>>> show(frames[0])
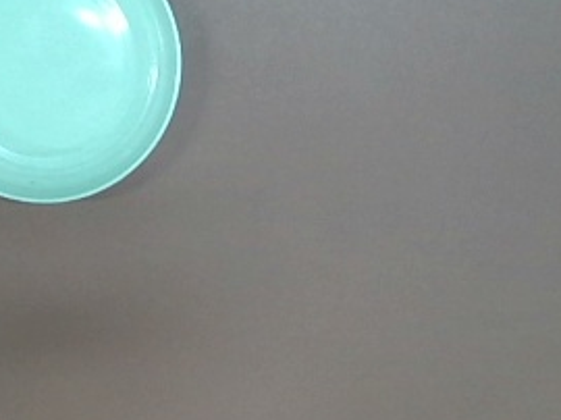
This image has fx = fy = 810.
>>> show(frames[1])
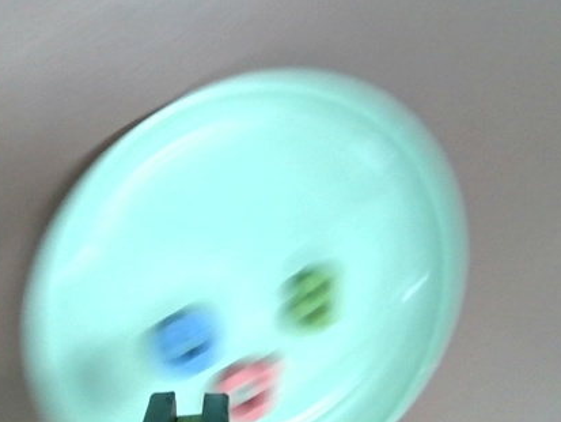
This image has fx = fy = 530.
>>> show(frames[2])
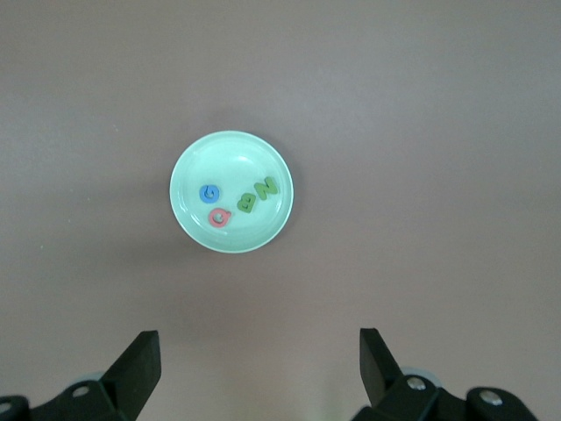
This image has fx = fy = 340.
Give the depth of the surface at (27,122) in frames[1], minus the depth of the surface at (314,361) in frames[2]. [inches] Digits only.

-17.6

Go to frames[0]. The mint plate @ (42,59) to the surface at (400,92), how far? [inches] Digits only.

10.4

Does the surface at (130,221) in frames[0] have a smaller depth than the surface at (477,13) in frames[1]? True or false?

false

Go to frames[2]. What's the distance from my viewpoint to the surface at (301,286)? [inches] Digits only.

24.0

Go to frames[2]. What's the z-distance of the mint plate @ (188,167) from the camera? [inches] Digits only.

21.7

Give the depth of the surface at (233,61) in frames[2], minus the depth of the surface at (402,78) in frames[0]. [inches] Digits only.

-3.2

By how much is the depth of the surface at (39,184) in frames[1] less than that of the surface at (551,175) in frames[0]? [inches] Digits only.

17.3

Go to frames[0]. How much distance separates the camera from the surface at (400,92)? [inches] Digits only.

24.2

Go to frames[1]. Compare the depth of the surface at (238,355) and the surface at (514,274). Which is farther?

surface at (514,274)

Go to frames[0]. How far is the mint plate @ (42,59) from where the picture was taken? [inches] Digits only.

22.4

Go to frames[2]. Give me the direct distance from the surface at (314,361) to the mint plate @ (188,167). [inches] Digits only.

16.7

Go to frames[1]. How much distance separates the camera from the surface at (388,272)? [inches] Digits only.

10.9

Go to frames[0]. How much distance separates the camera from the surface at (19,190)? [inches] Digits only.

22.3

